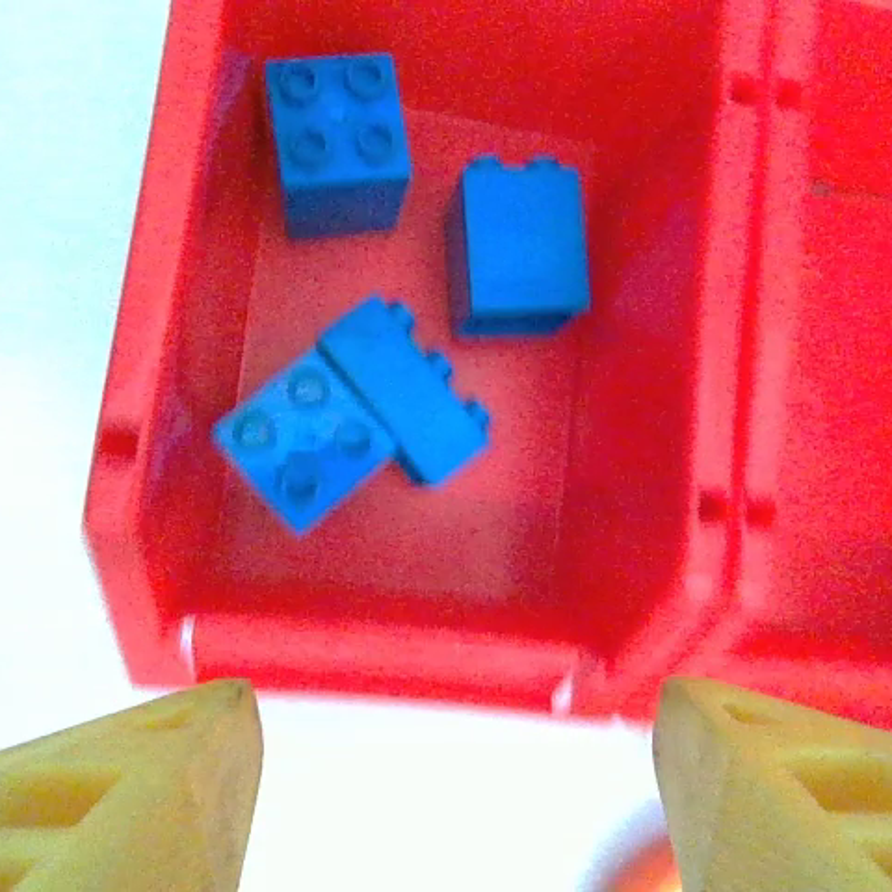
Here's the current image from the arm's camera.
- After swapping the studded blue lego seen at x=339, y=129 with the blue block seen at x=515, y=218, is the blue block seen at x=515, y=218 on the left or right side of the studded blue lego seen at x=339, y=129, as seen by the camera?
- left
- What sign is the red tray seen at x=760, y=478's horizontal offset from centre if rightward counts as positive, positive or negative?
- positive
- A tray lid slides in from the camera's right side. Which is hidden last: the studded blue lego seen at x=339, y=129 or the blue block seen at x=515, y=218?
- the studded blue lego
